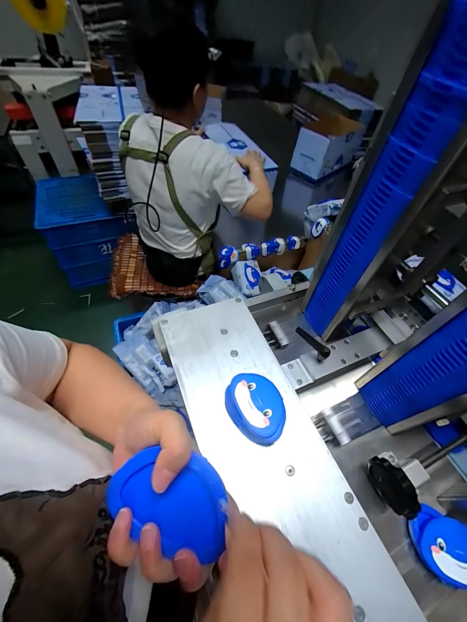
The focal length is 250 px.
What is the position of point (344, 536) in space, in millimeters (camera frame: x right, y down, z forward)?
(142, 289, 326)

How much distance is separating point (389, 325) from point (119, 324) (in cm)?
95.8

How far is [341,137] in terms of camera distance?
119.6 centimetres

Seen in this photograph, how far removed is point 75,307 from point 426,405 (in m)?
1.827

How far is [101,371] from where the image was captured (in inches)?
12.38

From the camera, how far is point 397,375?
1.306ft

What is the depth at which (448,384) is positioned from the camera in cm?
32.7

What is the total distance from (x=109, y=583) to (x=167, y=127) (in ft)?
2.927

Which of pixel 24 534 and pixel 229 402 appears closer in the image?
pixel 24 534

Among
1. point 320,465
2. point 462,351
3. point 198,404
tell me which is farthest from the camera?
point 198,404

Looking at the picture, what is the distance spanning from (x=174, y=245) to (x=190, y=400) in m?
0.644

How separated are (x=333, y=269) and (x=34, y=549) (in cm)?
48.6

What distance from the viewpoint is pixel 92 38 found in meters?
1.852

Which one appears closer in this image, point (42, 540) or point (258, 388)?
point (42, 540)

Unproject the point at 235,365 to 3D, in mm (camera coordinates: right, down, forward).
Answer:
(3, 98, 457)

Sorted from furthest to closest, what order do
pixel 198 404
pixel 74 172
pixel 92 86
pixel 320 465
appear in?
pixel 74 172, pixel 92 86, pixel 198 404, pixel 320 465

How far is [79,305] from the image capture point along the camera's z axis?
164.7 centimetres

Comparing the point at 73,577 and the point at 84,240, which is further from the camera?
the point at 84,240

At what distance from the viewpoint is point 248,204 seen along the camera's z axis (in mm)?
829

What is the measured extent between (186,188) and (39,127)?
131.5 centimetres

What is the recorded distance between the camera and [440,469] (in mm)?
461

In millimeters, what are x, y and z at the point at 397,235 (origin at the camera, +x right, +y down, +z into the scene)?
(215, -100, 333)

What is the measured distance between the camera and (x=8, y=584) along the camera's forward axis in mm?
146
